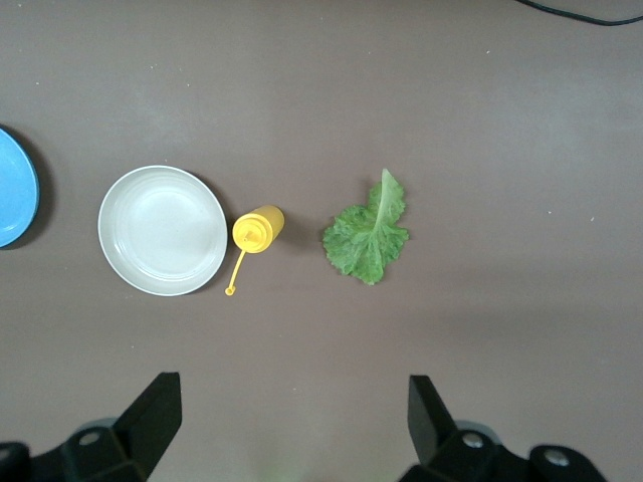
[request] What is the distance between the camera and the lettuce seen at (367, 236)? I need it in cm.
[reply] 57.4
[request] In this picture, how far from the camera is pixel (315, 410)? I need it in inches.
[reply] 25.6
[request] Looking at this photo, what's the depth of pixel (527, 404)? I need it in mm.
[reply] 634
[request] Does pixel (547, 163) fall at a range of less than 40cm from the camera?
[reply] no
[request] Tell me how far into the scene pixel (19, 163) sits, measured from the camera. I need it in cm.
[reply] 57.9
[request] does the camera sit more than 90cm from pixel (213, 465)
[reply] no
